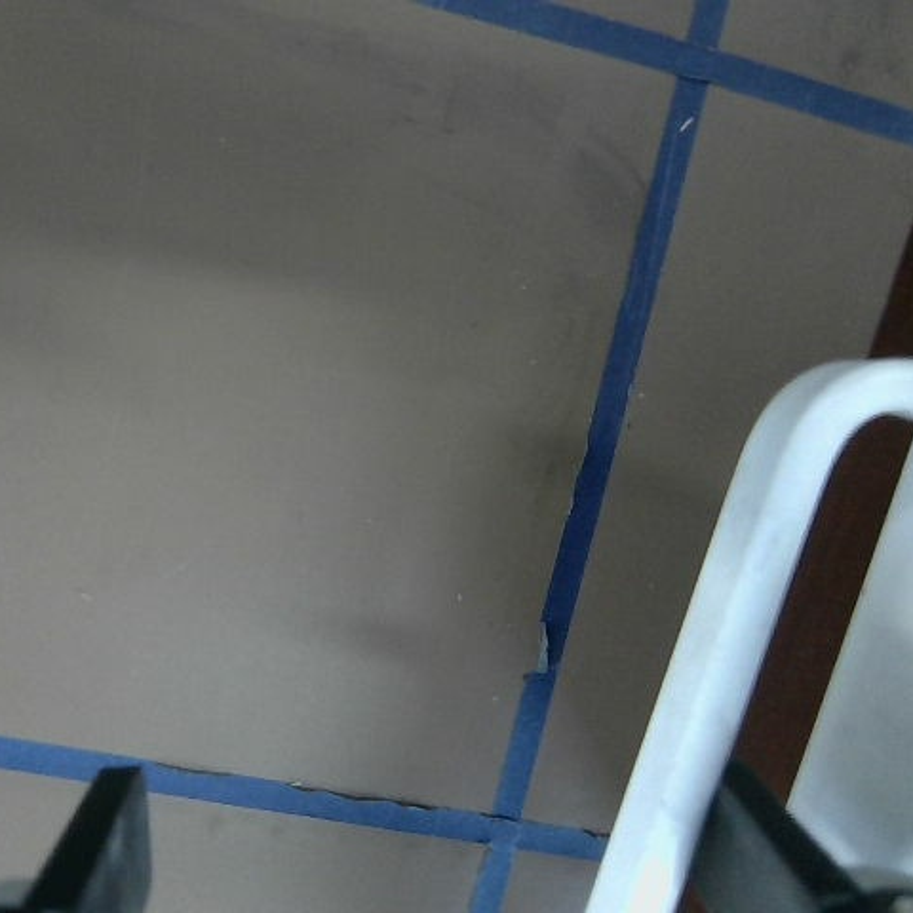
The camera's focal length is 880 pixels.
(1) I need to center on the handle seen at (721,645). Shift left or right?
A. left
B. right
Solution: B. right
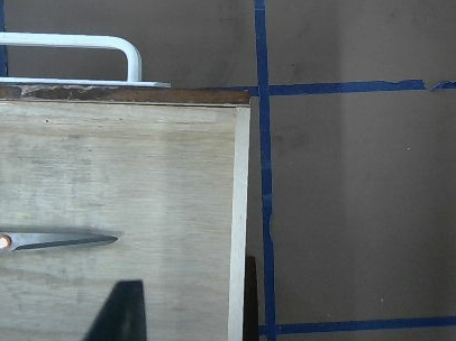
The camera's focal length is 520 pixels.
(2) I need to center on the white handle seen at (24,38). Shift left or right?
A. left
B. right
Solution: A. left
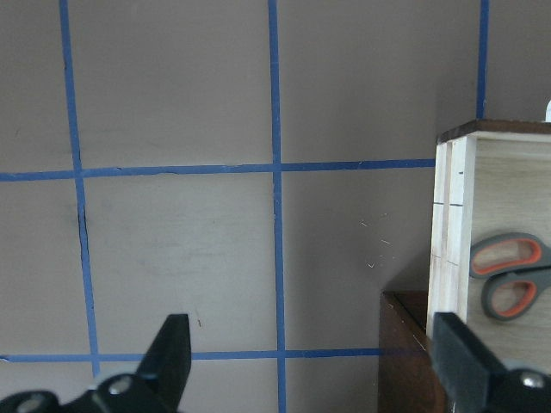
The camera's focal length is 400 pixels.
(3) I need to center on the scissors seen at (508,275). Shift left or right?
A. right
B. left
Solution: A. right
